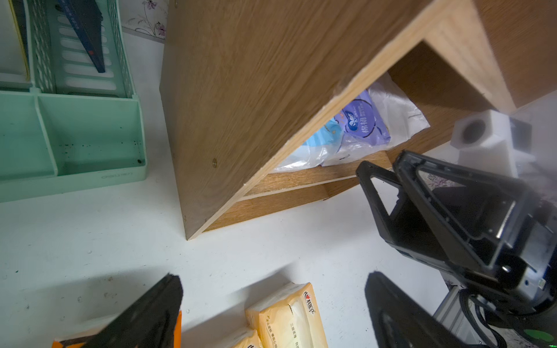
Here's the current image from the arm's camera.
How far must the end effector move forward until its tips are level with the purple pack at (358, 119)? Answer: ~17.0 centimetres.
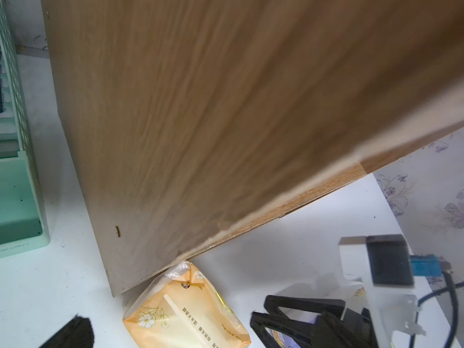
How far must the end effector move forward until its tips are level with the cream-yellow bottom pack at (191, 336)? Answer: ~10.2 centimetres.
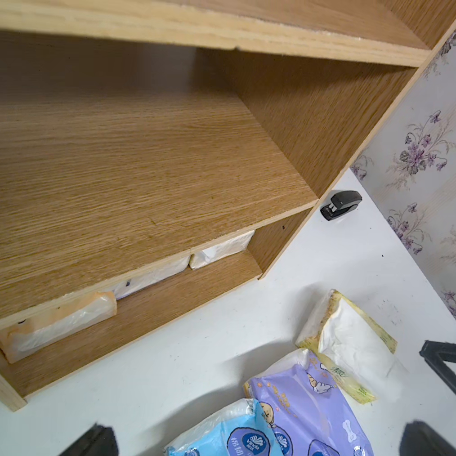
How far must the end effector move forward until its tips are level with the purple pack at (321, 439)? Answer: ~15.0 centimetres.
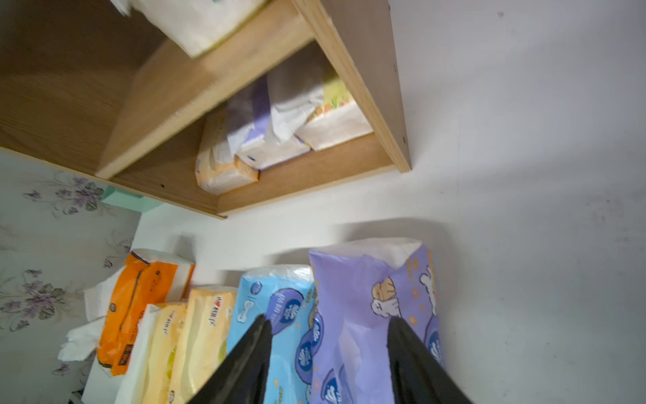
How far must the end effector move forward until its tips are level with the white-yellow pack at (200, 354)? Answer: ~8.1 centimetres.
